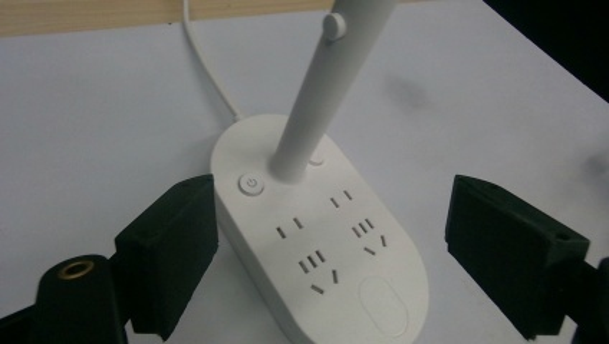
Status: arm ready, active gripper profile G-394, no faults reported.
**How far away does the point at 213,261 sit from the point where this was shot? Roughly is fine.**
19 cm

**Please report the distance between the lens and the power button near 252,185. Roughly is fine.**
19 cm

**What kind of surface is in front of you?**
A plain, pale tabletop or sheet

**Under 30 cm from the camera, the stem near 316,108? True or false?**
true

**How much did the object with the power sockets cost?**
I can't tell its price from the photo.

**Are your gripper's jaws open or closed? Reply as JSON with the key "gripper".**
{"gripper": "open"}

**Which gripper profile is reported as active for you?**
The active gripper profile is G-394.

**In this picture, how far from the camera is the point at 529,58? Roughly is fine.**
52 cm

